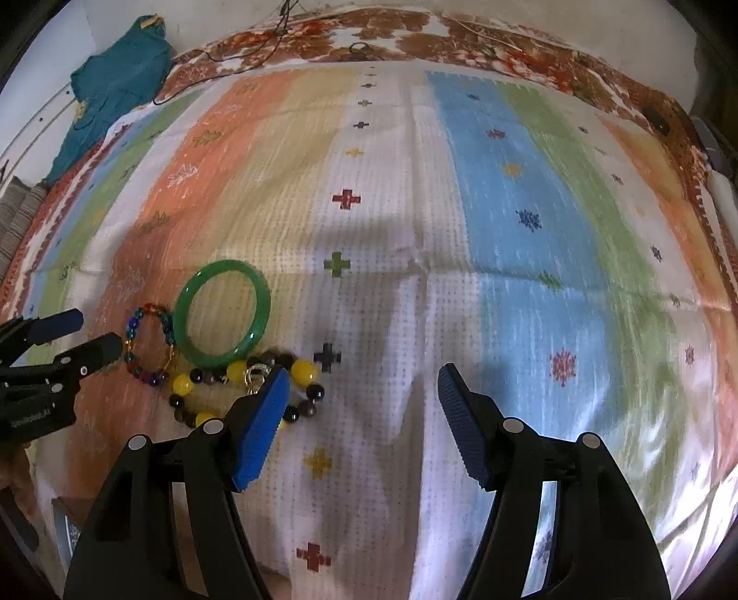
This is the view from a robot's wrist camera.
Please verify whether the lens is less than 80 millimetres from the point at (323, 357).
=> No.
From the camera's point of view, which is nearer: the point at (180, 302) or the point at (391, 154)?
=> The point at (180, 302).
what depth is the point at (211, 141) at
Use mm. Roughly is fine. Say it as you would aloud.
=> Two hundred fifty-seven millimetres.
